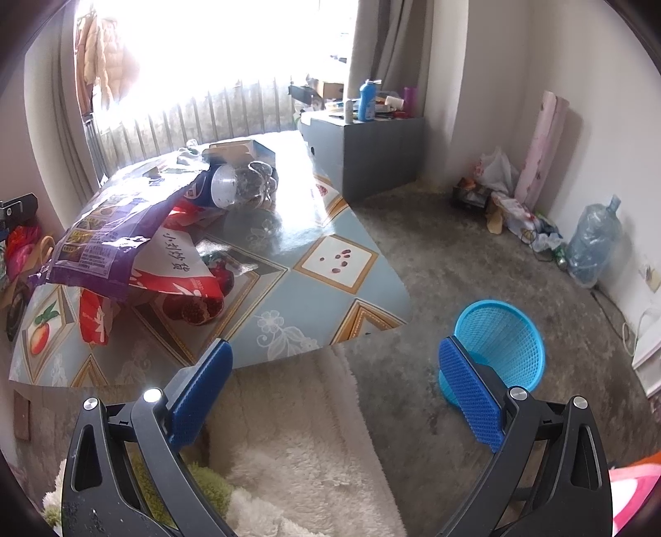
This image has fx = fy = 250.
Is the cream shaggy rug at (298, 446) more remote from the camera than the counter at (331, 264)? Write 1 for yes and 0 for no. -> 0
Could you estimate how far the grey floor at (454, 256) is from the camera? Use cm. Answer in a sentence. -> Measured from the camera, the grey floor at (454, 256) is 92.2 centimeters away.
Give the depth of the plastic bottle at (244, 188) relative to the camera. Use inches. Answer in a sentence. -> The distance between the lens and the plastic bottle at (244, 188) is 10.8 inches.
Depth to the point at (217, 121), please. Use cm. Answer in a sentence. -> Relative to the camera, the point at (217, 121) sits at a depth of 169.5 centimeters.
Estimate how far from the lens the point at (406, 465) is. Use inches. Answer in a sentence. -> The range from the camera to the point at (406, 465) is 17.6 inches.
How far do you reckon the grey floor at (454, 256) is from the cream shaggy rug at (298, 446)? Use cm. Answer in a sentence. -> The segment joining the grey floor at (454, 256) and the cream shaggy rug at (298, 446) has a length of 92.2 centimeters.
